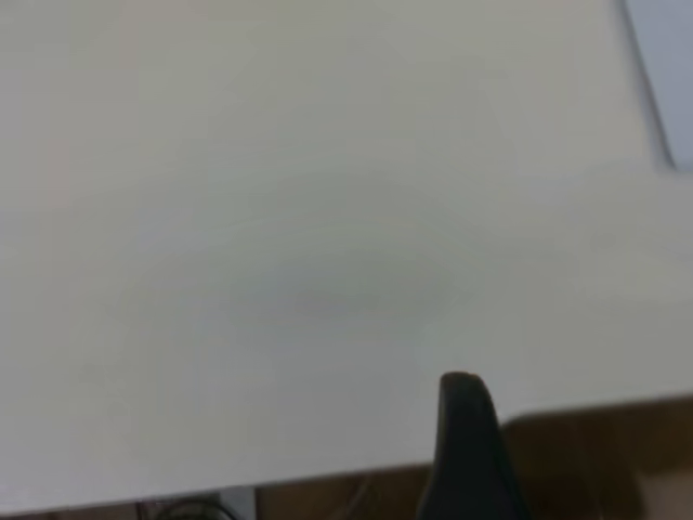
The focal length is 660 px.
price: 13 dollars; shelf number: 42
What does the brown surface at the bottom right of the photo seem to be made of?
Possibly wood
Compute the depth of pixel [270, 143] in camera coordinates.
556 millimeters.
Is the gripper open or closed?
Can't tell; only one dark finger-like part is visible
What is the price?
13 dollars
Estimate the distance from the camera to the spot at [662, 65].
574 millimeters.
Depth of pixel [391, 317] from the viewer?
490 millimeters.
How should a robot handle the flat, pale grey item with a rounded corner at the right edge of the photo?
Approach it slowly and grip it gently by its edge, since it lies flat and could slide.
